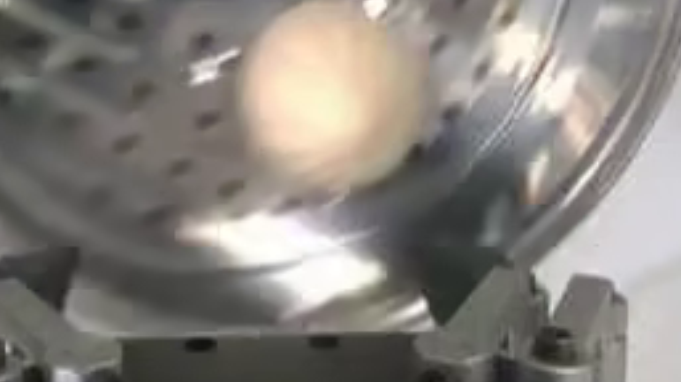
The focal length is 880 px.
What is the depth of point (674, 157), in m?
0.594
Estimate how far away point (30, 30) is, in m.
0.348
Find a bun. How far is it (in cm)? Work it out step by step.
Location: (324, 91)
Endpoints: (258, 32), (402, 162)
Span in pixels = √((402 − 258)² + (162 − 32)²) = 194 px
True span ≈ 7.6 cm
Depth = focal length × true span / span in pixels = 880 × 7.6 / 194 = 34.5 cm
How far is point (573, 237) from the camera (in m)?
0.590
